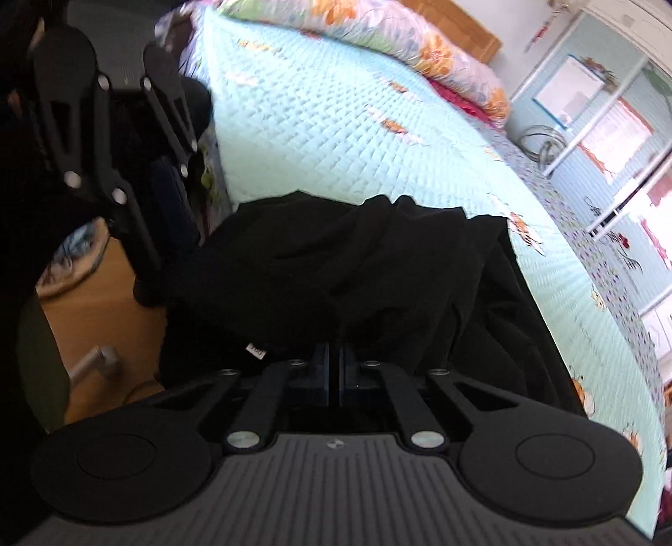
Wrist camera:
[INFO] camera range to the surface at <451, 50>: 103cm
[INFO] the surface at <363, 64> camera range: 82cm
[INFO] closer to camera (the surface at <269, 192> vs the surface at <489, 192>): the surface at <269, 192>
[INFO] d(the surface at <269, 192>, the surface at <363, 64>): 82cm
